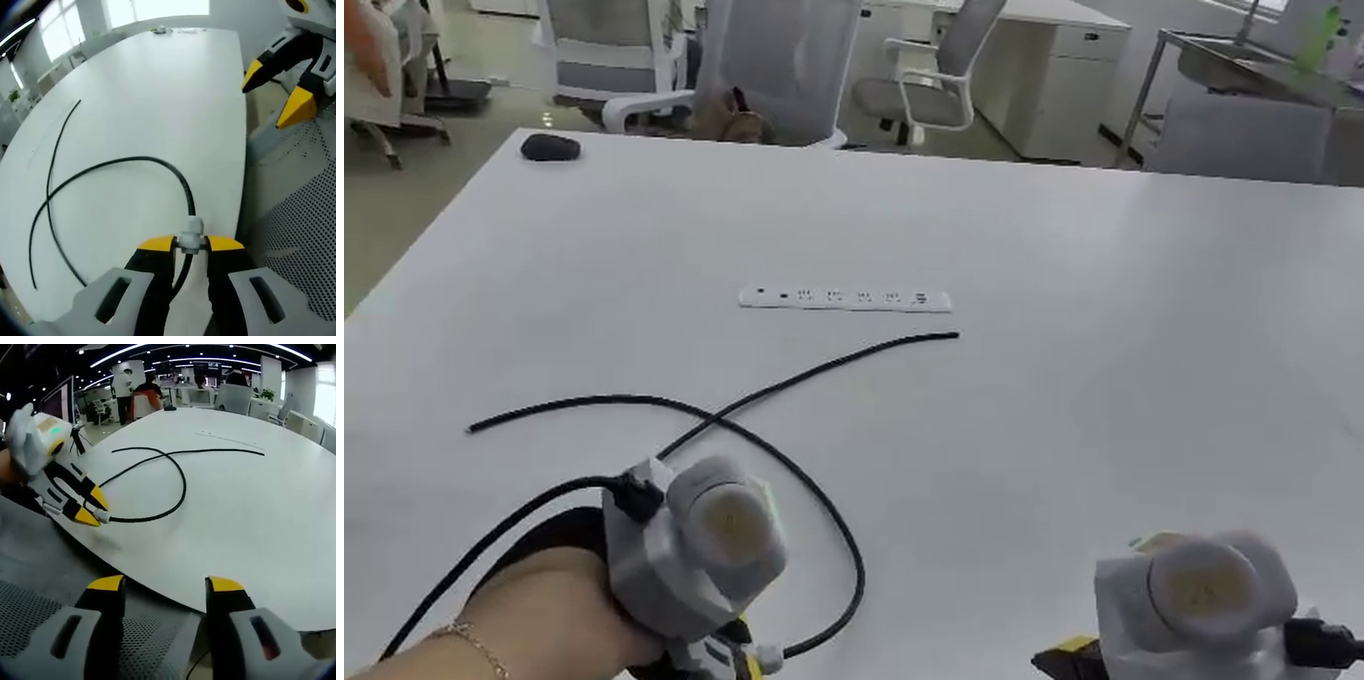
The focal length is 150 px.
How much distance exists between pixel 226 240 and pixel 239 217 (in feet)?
0.384

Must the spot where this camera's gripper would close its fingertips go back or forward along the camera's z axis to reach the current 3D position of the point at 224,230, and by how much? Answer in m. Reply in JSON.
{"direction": "forward", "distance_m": 0.055}

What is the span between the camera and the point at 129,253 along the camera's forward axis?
173mm

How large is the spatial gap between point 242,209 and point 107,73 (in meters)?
0.689

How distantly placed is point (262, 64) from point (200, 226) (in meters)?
0.190

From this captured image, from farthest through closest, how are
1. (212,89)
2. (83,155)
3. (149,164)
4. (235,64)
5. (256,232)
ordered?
(235,64) > (212,89) > (83,155) > (149,164) > (256,232)

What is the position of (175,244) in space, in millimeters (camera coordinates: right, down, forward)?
(4, 58, 101)

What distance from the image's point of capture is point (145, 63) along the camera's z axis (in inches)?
19.14

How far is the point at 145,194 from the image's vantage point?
21.2 cm

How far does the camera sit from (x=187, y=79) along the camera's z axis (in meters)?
0.360

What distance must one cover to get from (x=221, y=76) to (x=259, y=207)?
37.5 centimetres

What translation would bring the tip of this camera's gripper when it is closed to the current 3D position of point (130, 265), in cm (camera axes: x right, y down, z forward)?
(-4.3, -0.7, -4.7)

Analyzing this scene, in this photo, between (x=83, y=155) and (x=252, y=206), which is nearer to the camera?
(x=252, y=206)

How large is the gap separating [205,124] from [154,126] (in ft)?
0.319

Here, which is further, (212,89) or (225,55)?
(225,55)

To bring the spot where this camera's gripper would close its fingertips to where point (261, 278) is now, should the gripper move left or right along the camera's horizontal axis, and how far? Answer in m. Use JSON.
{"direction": "right", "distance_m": 0.020}

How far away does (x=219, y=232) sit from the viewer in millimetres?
169

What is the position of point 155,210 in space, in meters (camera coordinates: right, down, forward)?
(-0.018, 0.058, 0.198)

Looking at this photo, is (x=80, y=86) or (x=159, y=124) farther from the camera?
(x=80, y=86)

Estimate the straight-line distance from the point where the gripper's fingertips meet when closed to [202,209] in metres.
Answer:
0.078

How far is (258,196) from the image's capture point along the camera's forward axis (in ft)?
0.605

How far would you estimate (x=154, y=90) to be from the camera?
35.2cm

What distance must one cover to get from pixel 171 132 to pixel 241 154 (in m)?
0.129

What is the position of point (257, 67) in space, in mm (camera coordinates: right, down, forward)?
(101, -122, 120)

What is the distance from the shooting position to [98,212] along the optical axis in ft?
0.688

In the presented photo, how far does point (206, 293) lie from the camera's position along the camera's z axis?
0.131 meters

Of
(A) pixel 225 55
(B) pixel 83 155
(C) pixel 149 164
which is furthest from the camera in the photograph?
(A) pixel 225 55
